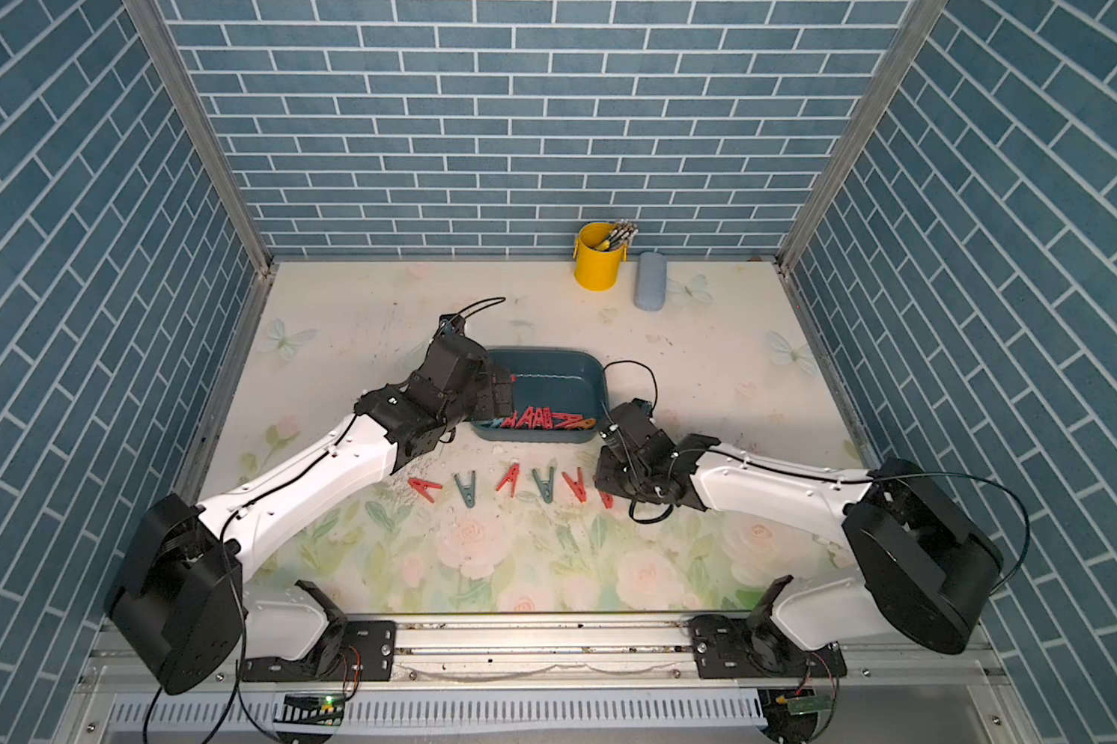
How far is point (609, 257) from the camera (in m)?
1.13
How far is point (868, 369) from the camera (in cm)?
100.7
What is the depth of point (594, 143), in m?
1.04
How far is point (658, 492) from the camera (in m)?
0.65
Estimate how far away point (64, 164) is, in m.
0.70
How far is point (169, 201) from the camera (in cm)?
92.6
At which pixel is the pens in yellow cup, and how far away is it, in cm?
(620, 235), 104.9 cm
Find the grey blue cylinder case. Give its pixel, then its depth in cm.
(650, 284), 116.4 cm
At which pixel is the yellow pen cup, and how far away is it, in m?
(597, 267), 1.148 m
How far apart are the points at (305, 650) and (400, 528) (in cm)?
24.5
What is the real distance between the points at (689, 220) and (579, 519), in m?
0.67
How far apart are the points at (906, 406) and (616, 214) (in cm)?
61.6
